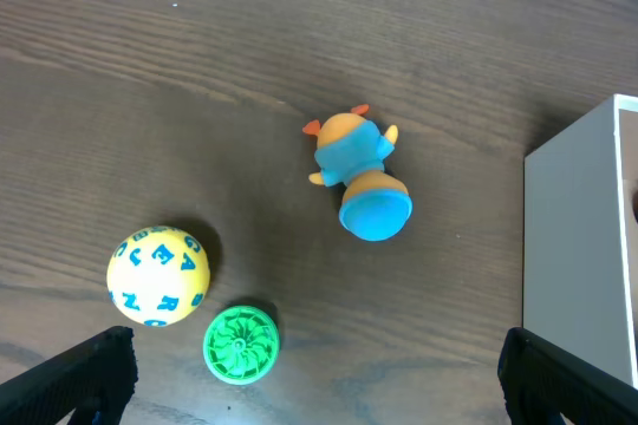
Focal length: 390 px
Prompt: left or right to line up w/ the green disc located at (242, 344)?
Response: Left.

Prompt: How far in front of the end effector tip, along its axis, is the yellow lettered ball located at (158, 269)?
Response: 12.5 cm.

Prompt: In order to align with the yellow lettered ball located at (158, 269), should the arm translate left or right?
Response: Left.

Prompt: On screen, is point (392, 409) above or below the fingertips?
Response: Below.

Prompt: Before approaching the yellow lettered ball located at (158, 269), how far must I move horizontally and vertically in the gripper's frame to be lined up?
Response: Left by 9.4 cm, down by 6.2 cm.

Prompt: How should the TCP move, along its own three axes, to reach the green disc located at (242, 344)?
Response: Left by 4.7 cm, down by 12.1 cm, forward by 12.2 cm.

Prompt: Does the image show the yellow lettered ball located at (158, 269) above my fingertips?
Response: Yes.

